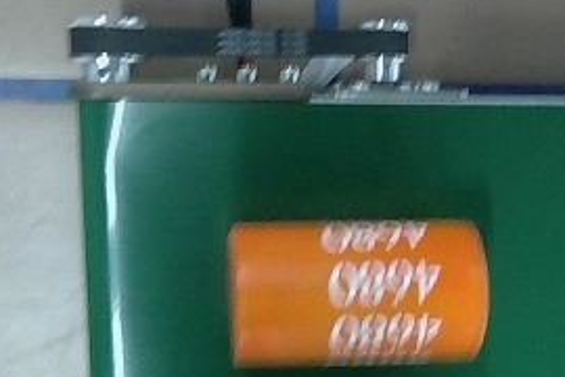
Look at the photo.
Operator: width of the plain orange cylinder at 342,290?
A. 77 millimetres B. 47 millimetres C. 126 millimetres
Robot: B. 47 millimetres
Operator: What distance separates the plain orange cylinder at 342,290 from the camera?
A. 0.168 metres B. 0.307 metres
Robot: B. 0.307 metres
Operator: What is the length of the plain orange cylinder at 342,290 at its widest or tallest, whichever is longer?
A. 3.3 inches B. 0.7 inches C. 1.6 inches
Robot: A. 3.3 inches
